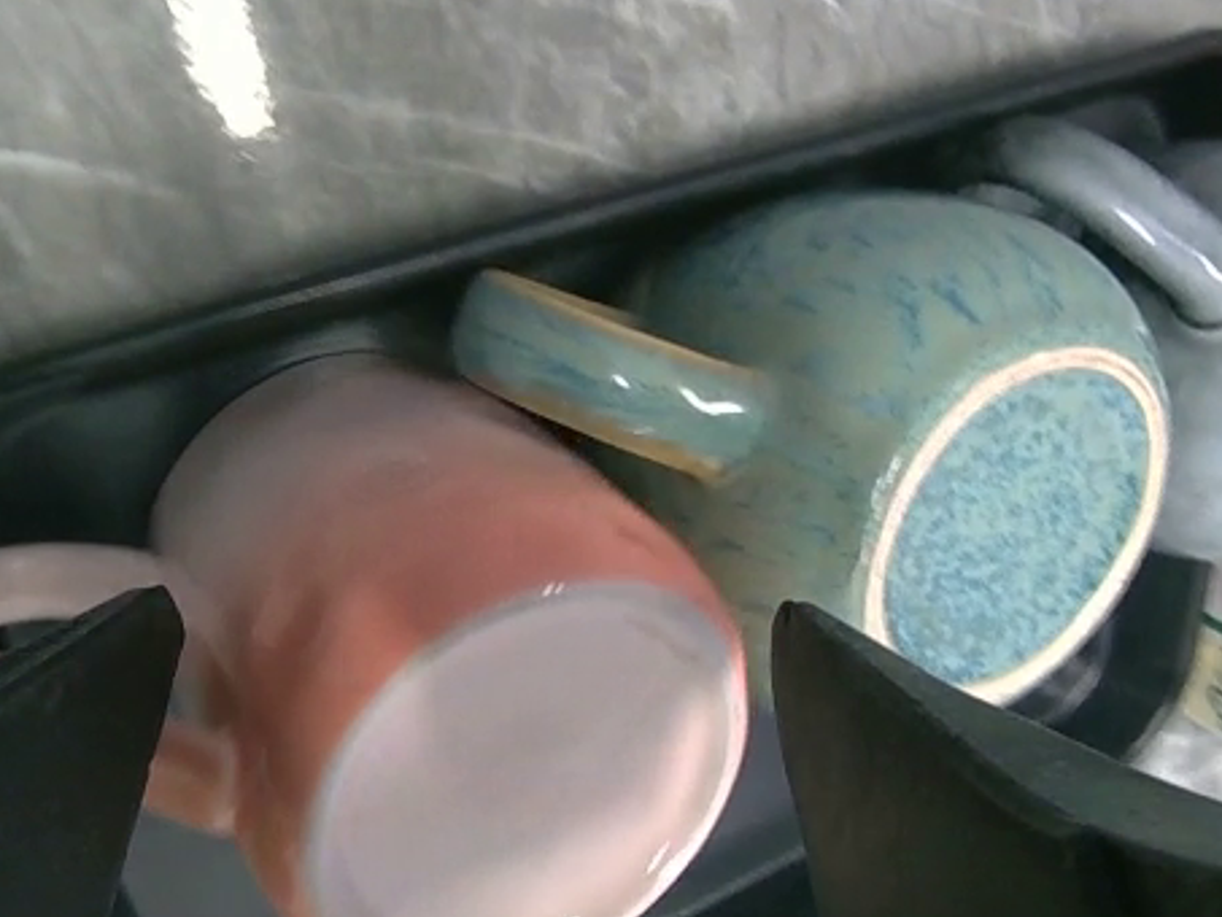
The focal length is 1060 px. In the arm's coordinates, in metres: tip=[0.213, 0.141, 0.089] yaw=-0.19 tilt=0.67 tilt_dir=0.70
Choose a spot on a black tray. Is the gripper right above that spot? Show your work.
Black tray: pixel (49, 449)
Spot straight below the gripper: (469, 615)
Error right in the image ≈ -0.049 m
Error up in the image ≈ 0.007 m
Image right, in the arm's axes = (cos(yaw), sin(yaw)) = (cos(-0.19), sin(-0.19)) = (0.982, -0.189)
Image up, in the arm's axes = (-sin(yaw), cos(yaw)) = (0.189, 0.982)
Move = error right * image right + error up * image up = -0.049 * (0.982, -0.189) + 0.007 * (0.189, 0.982) = (-0.047, 0.016) m
New position = tip + move = (0.213, 0.141) + (-0.047, 0.016) = (0.166, 0.157) m
Length of the move = sqrt((-0.047)^2 + 0.016^2) = 0.050 m
Lined up (within 0.02 m)? 0.050 >= 0.02, so no
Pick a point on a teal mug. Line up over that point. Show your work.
Teal mug: pixel (883, 400)
Spot straight below the gripper: (469, 615)
Error right in the image ≈ 0.070 m
Error up in the image ≈ 0.025 m
Image right, in the arm's axes = (cos(yaw), sin(yaw)) = (cos(-0.19), sin(-0.19)) = (0.982, -0.189)
Image up, in the arm's axes = (-sin(yaw), cos(yaw)) = (0.189, 0.982)
Move = error right * image right + error up * image up = 0.070 * (0.982, -0.189) + 0.025 * (0.189, 0.982) = (0.073, 0.011) m
New position = tip + move = (0.213, 0.141) + (0.073, 0.011) = (0.286, 0.152) m
Length of the move = sqrt(0.073^2 + 0.011^2) = 0.074 m
Lined up before moving (within 0.02 m)? 0.074 >= 0.02, so no
